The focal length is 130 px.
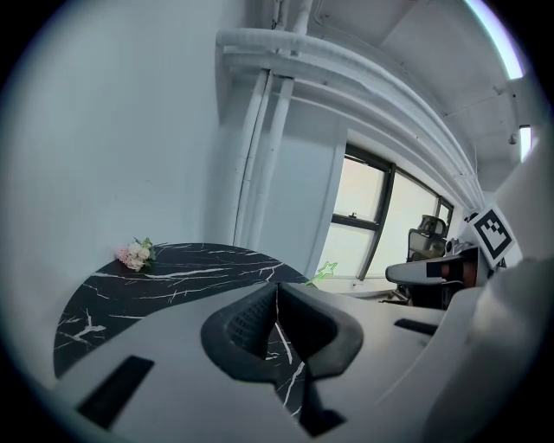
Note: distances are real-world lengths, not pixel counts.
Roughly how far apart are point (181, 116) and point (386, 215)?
93.49 inches

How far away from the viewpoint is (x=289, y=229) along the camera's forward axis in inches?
48.27

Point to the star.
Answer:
[325,272]

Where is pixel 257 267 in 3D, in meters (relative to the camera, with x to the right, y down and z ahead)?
(-0.085, 0.216, 0.558)

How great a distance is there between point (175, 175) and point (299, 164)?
3.128 ft

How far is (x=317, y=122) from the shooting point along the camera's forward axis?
1.045 meters

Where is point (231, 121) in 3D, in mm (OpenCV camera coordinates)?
(-411, -895, 999)

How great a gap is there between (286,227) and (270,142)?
29.24 inches

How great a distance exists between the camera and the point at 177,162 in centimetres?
61.5

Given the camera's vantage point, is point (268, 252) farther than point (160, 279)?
Yes

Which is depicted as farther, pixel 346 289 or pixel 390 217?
pixel 390 217

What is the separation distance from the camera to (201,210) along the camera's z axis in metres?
1.065

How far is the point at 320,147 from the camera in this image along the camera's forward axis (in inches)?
43.10

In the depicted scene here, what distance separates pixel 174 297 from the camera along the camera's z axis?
0.961 ft

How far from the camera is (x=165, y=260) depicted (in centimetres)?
43.5

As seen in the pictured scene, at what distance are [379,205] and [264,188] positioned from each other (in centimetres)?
169.1

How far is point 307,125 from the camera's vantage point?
41.16 inches

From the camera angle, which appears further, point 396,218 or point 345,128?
point 396,218
